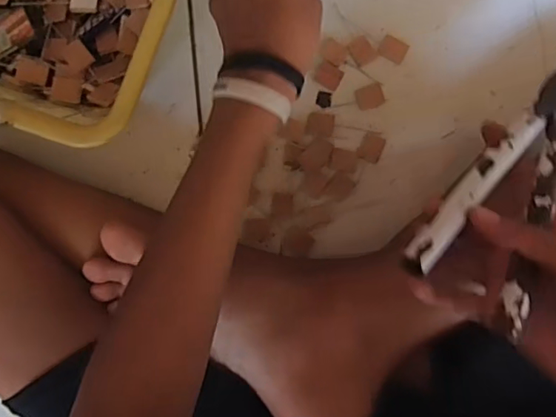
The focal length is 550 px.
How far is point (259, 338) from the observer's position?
0.40 metres

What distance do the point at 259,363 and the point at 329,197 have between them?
17.4cm

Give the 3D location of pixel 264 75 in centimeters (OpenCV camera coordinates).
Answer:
(-1.0, -8.9, 35.8)

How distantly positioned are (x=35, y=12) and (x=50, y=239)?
0.20m

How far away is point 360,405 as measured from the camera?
15.84 inches

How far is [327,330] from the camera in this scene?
405 mm

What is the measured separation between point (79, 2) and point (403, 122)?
1.016ft

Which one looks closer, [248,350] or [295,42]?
[295,42]

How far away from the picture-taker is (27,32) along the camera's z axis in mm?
446

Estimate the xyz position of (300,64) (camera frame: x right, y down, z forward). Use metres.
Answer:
(0.015, -0.098, 0.366)

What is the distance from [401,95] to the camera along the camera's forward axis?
511mm

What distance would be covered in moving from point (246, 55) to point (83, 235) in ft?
0.67

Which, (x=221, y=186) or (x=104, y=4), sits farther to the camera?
(x=104, y=4)

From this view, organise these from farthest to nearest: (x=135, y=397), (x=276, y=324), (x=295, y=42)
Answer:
(x=276, y=324) > (x=295, y=42) > (x=135, y=397)

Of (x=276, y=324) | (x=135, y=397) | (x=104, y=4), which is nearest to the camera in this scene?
(x=135, y=397)

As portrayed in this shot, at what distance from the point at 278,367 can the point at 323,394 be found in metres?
0.04

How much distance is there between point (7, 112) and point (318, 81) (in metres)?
0.27

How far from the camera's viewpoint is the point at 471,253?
38.8cm

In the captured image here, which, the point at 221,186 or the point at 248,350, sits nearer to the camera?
the point at 221,186

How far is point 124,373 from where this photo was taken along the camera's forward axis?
0.31 meters

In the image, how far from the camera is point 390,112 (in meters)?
0.51

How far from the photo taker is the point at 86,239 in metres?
0.44

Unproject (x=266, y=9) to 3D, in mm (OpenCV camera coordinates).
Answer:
(-9, -135, 360)
